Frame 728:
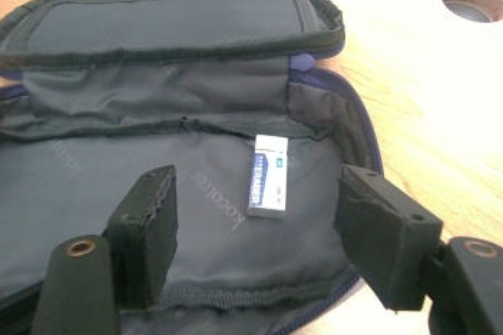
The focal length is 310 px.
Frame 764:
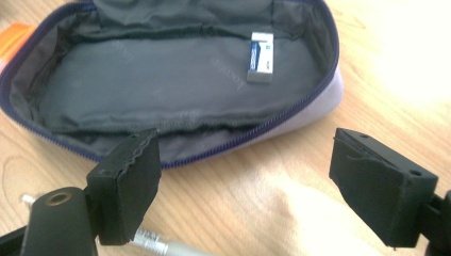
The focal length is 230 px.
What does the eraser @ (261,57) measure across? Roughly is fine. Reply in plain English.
roughly 16 millimeters
